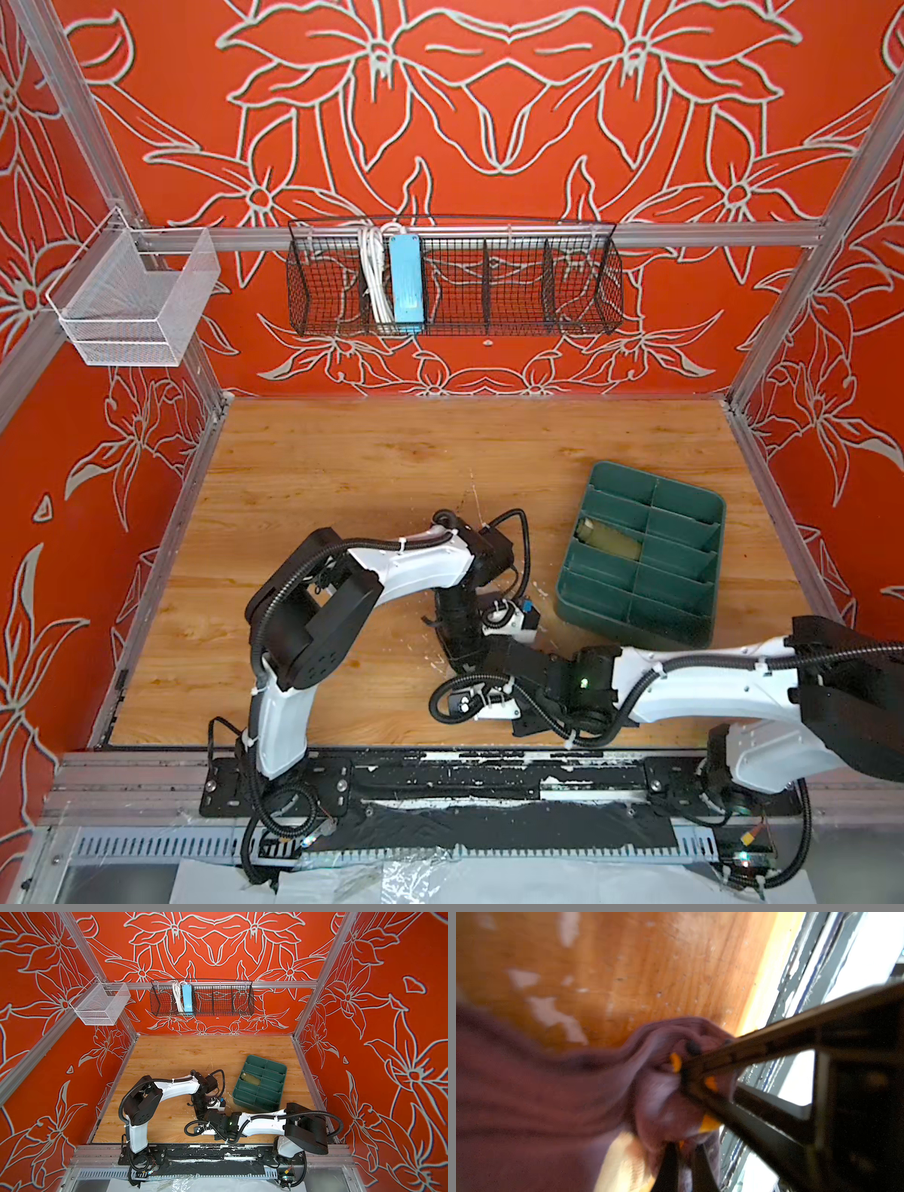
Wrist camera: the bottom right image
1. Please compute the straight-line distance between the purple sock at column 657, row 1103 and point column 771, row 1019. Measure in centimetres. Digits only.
13.5
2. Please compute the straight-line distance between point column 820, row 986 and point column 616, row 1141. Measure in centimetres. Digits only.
24.5
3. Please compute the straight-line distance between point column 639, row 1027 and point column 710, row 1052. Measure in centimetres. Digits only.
3.5
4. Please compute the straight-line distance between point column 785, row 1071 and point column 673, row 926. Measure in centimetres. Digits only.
21.9
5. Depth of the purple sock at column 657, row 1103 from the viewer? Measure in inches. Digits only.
2.9
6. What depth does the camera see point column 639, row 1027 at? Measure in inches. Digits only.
3.0
